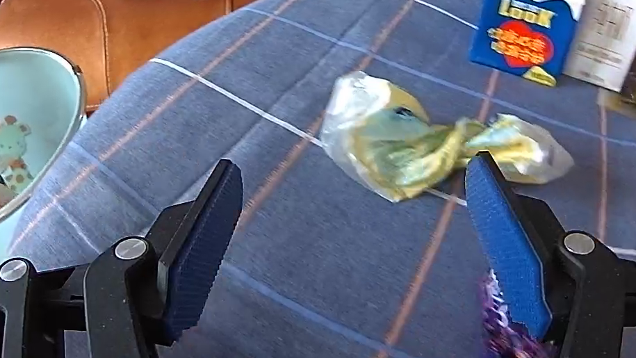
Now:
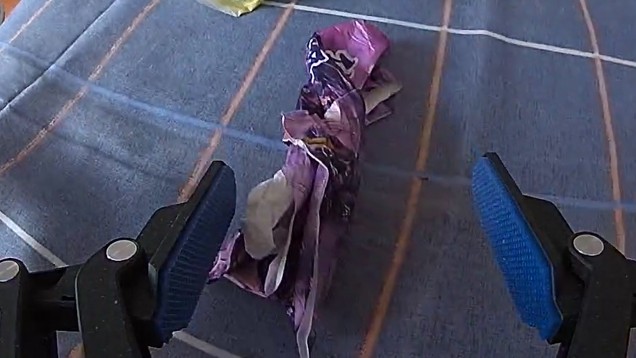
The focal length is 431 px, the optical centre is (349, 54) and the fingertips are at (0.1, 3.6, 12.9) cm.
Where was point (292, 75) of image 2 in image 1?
[462, 292]
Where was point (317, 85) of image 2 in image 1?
[511, 332]
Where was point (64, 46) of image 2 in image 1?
[178, 191]
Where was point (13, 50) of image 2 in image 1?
[107, 174]
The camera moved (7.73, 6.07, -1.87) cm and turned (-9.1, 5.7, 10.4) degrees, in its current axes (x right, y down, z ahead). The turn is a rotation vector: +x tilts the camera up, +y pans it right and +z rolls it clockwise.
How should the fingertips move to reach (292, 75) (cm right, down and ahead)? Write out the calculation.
Same point in image 1: (462, 292)
Lens distortion: too large to triangulate
Depth by eye: about 20.9 cm
Right of the camera = (x - centre x) * depth / focal length = (292 - 349) * 20.9 / 431 = -2.8 cm
Down from the camera = (y - centre y) * depth / focal length = (75 - 54) * 20.9 / 431 = 1.0 cm
Offset = (right, down, depth) - fingertips = (-2.8, 1.0, 20.9) - (0.1, 3.6, 12.9) = (-2.9, -2.6, 8.0) cm
Is that point where the fingertips would close? no
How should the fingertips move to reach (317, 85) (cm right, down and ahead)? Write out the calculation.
Same point in image 1: (511, 332)
Lens distortion: too large to triangulate
Depth by eye: about 17.0 cm
Right of the camera = (x - centre x) * depth / focal length = (317 - 349) * 17.0 / 431 = -1.3 cm
Down from the camera = (y - centre y) * depth / focal length = (85 - 54) * 17.0 / 431 = 1.2 cm
Offset = (right, down, depth) - fingertips = (-1.3, 1.2, 17.0) - (0.1, 3.6, 12.9) = (-1.4, -2.4, 4.1) cm
Is that point where the fingertips would close? no
